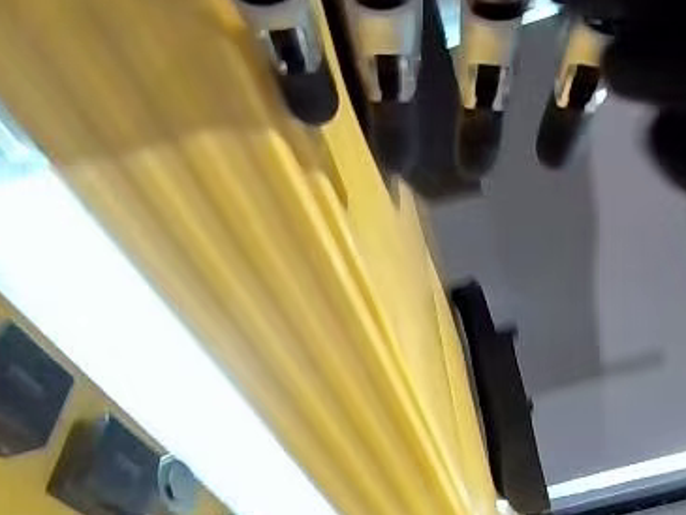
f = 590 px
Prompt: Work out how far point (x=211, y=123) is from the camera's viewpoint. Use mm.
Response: Around 103 mm.

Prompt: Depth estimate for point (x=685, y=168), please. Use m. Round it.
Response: Around 0.07 m.

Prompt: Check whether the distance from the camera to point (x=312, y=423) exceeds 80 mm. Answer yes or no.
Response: Yes.

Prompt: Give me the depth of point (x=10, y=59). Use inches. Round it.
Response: The depth is 4 in.

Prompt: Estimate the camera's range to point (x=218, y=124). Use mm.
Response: Somewhere near 103 mm.

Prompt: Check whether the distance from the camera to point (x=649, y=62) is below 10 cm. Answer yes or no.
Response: Yes.

